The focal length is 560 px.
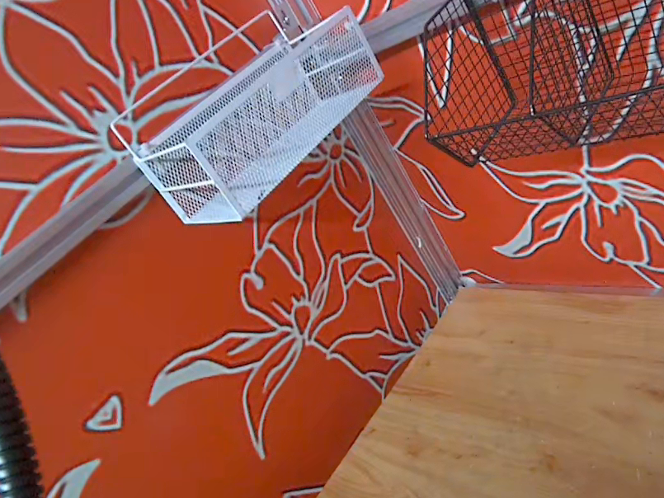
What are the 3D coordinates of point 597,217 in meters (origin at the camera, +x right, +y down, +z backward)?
(0.337, -0.038, -0.661)

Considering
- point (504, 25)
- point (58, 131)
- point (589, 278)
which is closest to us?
point (504, 25)

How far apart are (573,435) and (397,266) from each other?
1.313 feet

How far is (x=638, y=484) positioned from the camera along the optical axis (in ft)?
1.53

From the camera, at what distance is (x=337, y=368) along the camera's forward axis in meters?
0.81

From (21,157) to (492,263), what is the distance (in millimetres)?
615

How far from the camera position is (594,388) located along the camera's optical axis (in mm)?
580

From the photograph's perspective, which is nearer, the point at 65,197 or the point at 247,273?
the point at 65,197

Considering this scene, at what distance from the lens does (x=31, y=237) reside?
1.922ft

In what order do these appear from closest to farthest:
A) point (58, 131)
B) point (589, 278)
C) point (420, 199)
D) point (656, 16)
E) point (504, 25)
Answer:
point (656, 16), point (504, 25), point (58, 131), point (589, 278), point (420, 199)

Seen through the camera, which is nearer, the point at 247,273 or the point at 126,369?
the point at 126,369

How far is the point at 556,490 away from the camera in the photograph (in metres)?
0.52

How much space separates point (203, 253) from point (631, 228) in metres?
0.52

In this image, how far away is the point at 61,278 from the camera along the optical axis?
619 millimetres

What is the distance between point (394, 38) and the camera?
67.2 centimetres

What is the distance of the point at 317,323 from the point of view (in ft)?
2.62

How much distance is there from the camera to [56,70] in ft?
2.06

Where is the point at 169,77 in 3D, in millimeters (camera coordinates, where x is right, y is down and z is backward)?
(-179, -181, -693)

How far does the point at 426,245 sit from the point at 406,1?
362 millimetres

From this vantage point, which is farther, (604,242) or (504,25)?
(604,242)

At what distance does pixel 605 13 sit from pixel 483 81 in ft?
0.53

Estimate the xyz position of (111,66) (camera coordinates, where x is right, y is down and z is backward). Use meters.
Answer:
(-0.229, -0.180, -0.658)

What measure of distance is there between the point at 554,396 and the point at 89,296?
0.53 meters
